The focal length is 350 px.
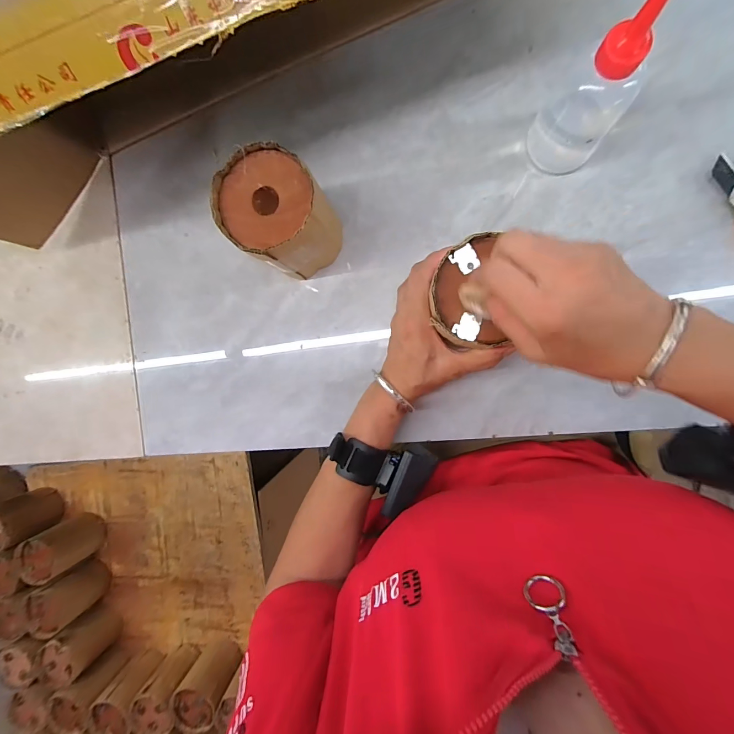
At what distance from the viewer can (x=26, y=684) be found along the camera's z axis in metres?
0.656

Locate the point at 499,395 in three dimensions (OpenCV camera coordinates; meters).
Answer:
(0.138, 0.030, 0.369)

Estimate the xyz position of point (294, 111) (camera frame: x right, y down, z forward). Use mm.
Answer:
(-77, -272, 376)

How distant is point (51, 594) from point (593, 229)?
1042 mm

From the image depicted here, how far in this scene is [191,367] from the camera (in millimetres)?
410

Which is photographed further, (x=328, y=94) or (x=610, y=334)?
(x=328, y=94)

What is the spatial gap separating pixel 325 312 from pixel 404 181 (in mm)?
158

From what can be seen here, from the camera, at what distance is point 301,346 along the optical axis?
38.9 cm

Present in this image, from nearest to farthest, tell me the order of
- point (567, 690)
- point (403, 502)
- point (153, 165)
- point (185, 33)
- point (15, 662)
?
point (567, 690), point (185, 33), point (403, 502), point (153, 165), point (15, 662)

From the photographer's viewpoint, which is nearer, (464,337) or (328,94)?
(464,337)

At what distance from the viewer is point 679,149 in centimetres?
33.2

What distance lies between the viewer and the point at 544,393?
359 millimetres

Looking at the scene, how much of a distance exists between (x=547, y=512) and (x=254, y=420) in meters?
0.300

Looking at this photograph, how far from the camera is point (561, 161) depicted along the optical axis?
33.9 centimetres

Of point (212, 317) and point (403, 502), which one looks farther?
point (212, 317)

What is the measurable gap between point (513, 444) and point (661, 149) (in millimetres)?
319

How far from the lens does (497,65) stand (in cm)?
35.0

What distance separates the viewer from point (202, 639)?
733 millimetres

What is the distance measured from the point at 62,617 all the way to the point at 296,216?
2.870ft

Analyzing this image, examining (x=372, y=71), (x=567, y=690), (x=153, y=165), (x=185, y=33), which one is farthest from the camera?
(x=153, y=165)

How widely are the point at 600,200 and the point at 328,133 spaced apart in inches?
11.15

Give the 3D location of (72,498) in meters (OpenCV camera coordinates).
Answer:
(-0.629, 0.280, 0.751)

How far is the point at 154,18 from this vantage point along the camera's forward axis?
0.207m
